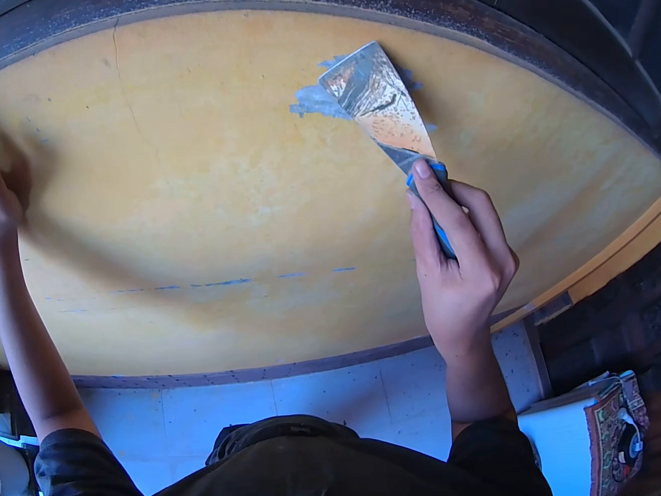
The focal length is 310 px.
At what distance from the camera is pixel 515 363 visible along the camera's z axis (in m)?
1.660

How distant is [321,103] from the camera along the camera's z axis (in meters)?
0.206

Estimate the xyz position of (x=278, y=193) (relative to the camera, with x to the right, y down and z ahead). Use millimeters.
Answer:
(-48, -51, 285)

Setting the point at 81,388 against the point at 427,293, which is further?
the point at 81,388

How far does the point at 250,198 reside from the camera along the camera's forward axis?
28.1cm

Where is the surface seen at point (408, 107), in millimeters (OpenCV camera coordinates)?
(54, -93, 187)

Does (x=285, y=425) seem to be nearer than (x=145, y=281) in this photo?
No

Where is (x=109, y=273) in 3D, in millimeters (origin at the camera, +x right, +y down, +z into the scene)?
(-285, 33, 327)

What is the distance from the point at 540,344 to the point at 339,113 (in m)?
2.264

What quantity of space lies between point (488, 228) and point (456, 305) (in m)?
0.059

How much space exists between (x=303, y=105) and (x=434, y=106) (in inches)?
4.23

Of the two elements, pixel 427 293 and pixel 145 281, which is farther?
pixel 145 281

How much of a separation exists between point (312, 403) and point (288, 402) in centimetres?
12.3

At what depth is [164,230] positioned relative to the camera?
286 millimetres

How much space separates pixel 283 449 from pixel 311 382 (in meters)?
1.199

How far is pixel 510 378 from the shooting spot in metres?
1.595

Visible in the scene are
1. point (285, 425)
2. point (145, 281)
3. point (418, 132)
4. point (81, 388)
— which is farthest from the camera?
point (81, 388)

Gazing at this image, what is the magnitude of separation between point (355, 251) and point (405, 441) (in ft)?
5.024

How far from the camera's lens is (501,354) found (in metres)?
1.697

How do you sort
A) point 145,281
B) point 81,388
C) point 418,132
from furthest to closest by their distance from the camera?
point 81,388 > point 145,281 > point 418,132

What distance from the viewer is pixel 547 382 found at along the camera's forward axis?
158.2 cm

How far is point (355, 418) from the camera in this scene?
1.436m

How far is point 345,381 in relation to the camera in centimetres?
152.0
